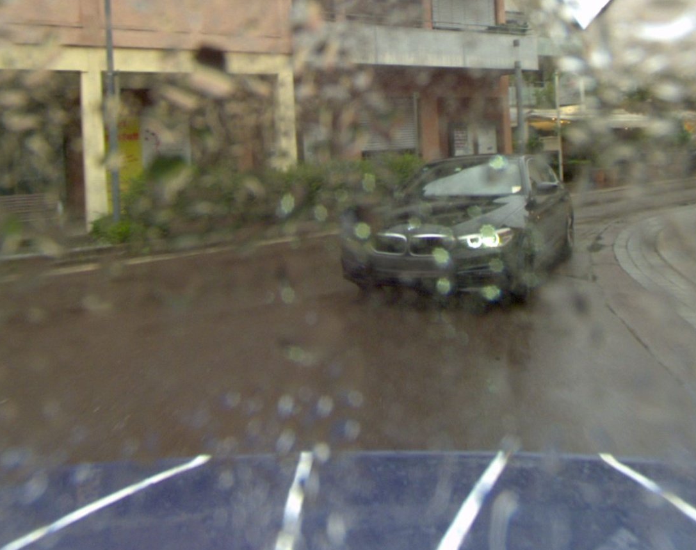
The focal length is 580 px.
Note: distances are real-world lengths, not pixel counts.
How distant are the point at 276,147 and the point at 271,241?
8.23 feet

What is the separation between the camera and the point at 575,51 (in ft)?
107

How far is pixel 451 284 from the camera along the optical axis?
5459 millimetres

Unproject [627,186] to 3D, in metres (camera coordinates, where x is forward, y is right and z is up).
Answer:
(20.32, 9.43, 3.10)

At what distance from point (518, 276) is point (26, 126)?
1630 cm

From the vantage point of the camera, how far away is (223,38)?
11059 mm

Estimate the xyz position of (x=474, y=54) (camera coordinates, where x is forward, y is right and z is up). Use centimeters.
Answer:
(1597, 359, 625)

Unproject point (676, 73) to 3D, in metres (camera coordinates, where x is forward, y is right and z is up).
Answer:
(29.67, 16.77, 10.33)

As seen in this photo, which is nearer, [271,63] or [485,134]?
[271,63]

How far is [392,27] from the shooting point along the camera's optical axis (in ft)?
54.0

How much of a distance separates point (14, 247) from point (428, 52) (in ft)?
36.1

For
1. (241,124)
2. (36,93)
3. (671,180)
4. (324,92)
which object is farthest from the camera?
(671,180)

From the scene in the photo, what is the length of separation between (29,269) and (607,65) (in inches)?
1310

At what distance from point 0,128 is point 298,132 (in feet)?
25.0

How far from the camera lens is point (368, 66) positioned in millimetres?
14243

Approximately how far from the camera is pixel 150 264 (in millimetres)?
9426

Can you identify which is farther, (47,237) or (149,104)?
(149,104)

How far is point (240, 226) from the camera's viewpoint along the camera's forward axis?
428 inches

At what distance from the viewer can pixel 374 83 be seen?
16.1m

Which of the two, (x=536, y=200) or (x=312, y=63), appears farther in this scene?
(x=312, y=63)

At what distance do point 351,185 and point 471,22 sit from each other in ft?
29.9

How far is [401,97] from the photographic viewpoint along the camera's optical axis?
658 inches

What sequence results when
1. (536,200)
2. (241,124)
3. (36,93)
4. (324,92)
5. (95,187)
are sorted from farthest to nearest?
1. (324,92)
2. (241,124)
3. (36,93)
4. (95,187)
5. (536,200)
